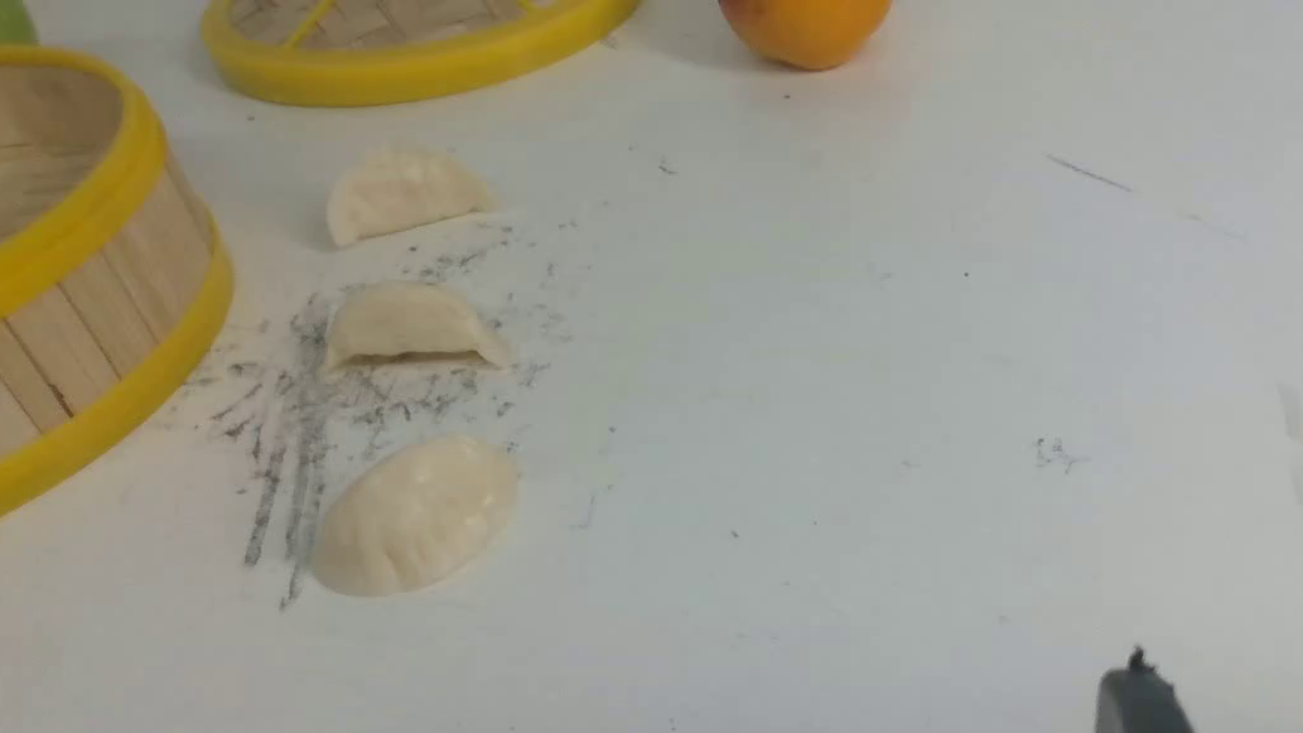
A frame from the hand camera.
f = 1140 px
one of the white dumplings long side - 56 millimeters
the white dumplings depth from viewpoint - 292 millimeters
